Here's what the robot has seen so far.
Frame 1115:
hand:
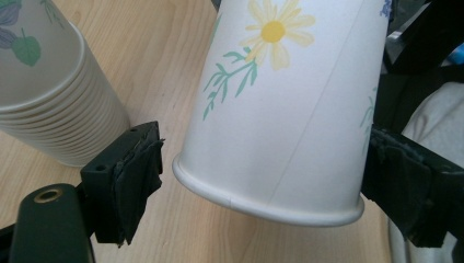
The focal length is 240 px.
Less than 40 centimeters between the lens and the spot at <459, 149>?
Yep

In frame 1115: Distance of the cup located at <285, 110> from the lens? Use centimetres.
6.2 centimeters

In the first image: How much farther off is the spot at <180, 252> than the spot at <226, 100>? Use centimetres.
11.7 centimeters

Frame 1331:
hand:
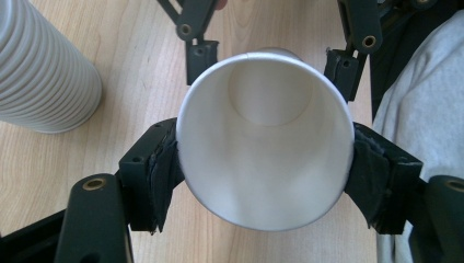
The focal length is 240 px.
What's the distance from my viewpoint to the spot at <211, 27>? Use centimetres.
22.4 centimeters

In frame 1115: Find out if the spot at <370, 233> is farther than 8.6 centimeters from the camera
Yep

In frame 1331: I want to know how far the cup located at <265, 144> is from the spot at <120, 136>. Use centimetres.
12.3 centimeters

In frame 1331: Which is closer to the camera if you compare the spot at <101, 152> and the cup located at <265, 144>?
The cup located at <265, 144>

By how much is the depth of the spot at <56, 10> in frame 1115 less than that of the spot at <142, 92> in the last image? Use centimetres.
8.4 centimeters

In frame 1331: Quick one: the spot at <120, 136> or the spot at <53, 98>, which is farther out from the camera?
The spot at <120, 136>

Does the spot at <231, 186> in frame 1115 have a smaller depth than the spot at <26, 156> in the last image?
Yep

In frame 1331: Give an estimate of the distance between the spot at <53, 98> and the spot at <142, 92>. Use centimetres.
6.6 centimeters

